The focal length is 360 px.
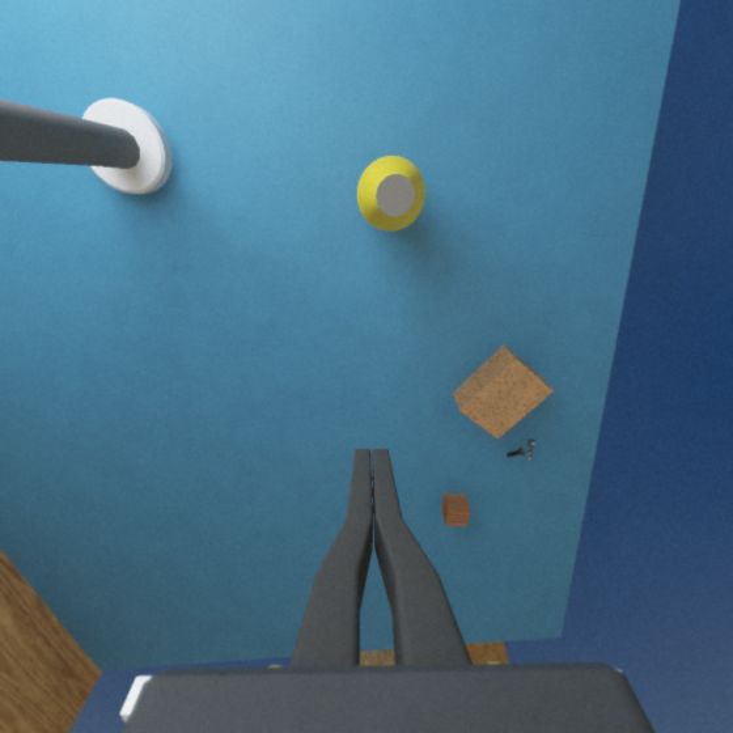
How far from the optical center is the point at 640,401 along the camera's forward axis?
1349 millimetres

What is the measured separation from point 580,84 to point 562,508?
0.635m

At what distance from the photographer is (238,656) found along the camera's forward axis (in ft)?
2.846

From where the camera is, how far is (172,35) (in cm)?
37.3

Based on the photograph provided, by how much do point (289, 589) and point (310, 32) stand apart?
0.902 m

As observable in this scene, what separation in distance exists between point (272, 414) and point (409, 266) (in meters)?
0.305

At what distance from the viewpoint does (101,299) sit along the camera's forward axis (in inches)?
19.36

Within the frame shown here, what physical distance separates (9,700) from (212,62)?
1129 millimetres

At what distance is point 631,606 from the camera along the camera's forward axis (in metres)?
1.886

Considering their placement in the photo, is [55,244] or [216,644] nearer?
[55,244]

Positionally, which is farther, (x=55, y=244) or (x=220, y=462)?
(x=220, y=462)

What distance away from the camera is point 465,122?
40.6cm

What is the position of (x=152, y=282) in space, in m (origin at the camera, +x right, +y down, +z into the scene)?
(-0.283, -0.112, 0.482)

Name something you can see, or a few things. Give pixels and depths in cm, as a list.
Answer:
- cube (454, 509): 61.2 cm
- bottle (390, 193): 28.2 cm
- box (500, 393): 49.7 cm

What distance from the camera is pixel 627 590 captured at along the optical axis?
72.07 inches

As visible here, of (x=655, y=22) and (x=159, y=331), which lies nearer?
(x=655, y=22)

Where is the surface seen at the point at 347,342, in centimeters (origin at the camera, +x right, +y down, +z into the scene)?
(-2.7, -3.5, 52.0)

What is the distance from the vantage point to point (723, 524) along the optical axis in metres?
1.628
